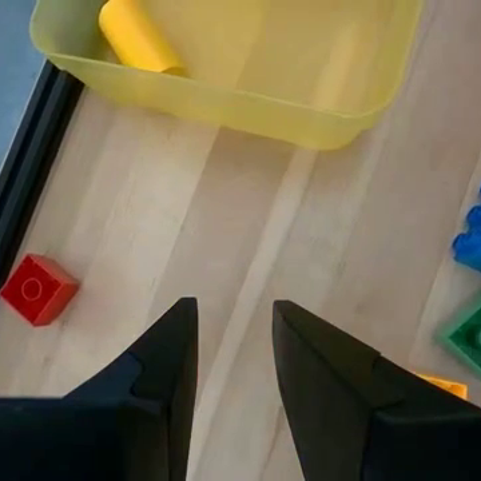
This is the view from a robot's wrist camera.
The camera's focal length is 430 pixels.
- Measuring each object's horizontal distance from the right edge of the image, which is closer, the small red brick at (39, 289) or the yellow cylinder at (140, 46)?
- The yellow cylinder.
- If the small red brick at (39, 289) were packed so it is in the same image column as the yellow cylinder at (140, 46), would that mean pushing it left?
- No.
